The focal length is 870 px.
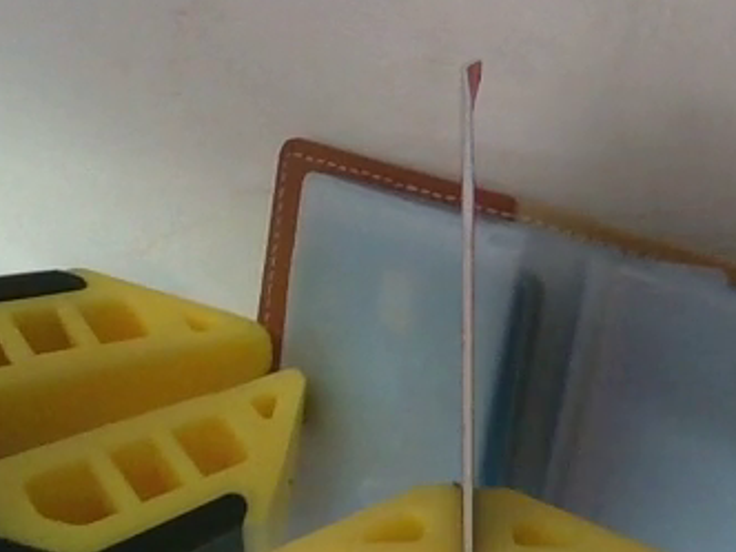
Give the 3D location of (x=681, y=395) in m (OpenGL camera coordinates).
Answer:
(0.049, -0.019, -0.135)

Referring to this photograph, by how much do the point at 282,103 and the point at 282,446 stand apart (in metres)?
0.072

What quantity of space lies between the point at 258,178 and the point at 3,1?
10.8 centimetres

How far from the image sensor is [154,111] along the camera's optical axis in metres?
0.208

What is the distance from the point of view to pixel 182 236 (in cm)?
20.6

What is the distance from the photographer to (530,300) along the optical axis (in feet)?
0.484

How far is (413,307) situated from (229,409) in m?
0.037

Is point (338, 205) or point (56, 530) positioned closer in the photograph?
point (56, 530)

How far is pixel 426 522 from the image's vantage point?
0.274 ft

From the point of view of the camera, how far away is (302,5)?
0.175m

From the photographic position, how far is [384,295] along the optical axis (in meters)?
0.166

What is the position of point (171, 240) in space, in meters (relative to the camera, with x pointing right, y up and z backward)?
(-0.045, 0.008, -0.208)

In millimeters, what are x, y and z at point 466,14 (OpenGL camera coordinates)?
(17, 46, -151)

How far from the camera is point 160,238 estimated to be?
8.31 inches

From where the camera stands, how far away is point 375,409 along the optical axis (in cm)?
17.0

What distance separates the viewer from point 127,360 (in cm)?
15.4

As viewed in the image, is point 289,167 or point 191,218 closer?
point 289,167

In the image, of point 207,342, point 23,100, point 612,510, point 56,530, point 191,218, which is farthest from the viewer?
point 23,100

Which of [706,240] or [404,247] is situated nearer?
[706,240]

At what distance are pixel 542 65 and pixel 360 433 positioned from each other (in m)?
0.079

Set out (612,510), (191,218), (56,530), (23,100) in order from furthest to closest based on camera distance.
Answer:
(23,100)
(191,218)
(612,510)
(56,530)

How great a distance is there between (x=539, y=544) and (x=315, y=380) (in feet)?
0.335

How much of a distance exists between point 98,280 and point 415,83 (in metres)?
0.069
